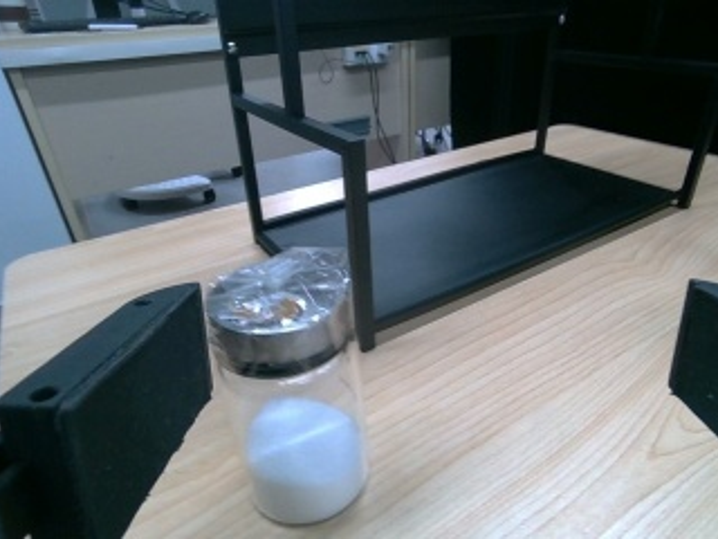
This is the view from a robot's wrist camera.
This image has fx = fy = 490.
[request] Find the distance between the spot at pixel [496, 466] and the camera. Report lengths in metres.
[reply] It's 0.26 m away.
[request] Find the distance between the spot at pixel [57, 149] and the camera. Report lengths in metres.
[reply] It's 1.50 m away.
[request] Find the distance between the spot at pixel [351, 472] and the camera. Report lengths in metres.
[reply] It's 0.24 m away.
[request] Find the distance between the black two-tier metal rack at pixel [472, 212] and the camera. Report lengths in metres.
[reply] It's 0.54 m away.
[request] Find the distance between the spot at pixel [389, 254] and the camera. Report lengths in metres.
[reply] It's 0.46 m away.
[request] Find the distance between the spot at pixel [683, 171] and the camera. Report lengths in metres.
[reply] It's 0.65 m away.
